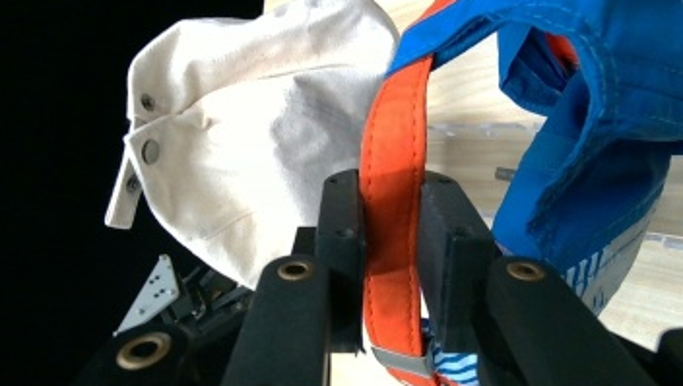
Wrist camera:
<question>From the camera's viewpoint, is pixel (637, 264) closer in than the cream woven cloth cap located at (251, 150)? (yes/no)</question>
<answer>No</answer>
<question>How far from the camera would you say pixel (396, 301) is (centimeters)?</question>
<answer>Pixel (396, 301) sits about 11.5 centimeters away.</answer>
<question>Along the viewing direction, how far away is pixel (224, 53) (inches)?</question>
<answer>8.8 inches.</answer>
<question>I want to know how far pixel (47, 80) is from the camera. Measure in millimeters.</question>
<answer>840 millimeters or so.</answer>
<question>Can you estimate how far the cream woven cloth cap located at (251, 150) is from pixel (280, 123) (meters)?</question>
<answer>Estimated: 0.024 meters.</answer>
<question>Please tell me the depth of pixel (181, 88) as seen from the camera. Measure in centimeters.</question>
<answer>The depth is 22.9 centimeters.</answer>
